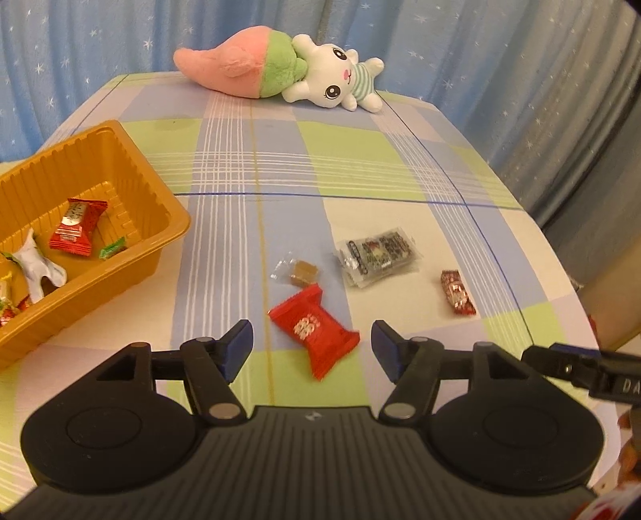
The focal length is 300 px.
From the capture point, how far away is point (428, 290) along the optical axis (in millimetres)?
285

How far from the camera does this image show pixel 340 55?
1.415 feet

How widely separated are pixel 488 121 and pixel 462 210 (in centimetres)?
64.6

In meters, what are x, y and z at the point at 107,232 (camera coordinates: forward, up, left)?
(0.246, 0.021, 0.205)

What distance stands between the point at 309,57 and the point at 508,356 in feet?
1.667

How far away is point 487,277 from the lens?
31.4 centimetres

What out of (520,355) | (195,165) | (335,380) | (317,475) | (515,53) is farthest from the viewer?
(515,53)

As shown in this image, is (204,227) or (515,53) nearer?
(204,227)

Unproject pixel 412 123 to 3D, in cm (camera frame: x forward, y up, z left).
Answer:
(53.7, 26.0, -19.8)

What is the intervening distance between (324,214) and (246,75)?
0.273 m

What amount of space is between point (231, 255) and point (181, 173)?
136 millimetres

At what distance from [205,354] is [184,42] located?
73.2 centimetres

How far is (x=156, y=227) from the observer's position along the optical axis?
0.221 metres

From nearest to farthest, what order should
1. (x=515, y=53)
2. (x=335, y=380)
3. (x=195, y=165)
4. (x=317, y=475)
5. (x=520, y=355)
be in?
(x=317, y=475), (x=335, y=380), (x=520, y=355), (x=195, y=165), (x=515, y=53)

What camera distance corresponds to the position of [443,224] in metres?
0.356

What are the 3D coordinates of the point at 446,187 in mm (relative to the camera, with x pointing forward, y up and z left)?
(411, 99, -199)

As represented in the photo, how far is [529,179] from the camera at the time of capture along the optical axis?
102.6cm

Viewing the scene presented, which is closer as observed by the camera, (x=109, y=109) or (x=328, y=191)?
(x=328, y=191)

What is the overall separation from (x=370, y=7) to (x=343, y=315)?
72.9 centimetres

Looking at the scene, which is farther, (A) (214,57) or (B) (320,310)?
(A) (214,57)

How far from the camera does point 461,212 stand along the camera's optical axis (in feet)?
1.252

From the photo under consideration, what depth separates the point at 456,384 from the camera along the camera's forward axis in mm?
222

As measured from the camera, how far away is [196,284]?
0.239 meters
